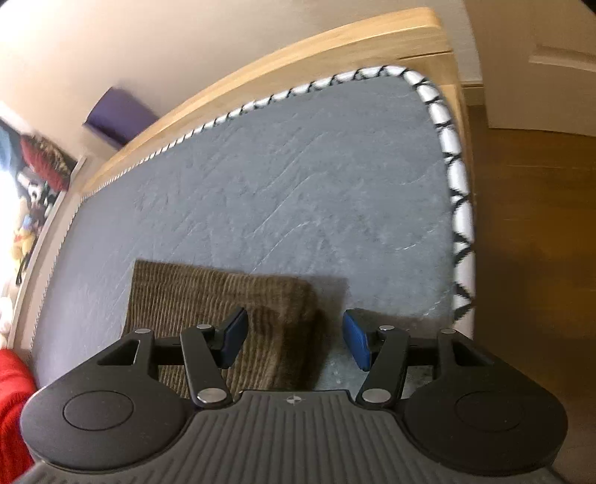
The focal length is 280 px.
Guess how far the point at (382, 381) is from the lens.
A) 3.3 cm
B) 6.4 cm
B
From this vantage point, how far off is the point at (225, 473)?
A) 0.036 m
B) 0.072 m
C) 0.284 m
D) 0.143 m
A
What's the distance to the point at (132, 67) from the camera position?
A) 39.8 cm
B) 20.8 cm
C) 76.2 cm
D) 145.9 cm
C
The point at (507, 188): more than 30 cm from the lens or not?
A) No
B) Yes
B
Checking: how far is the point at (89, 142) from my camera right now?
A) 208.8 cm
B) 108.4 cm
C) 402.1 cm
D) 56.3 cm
B
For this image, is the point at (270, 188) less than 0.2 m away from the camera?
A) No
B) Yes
A
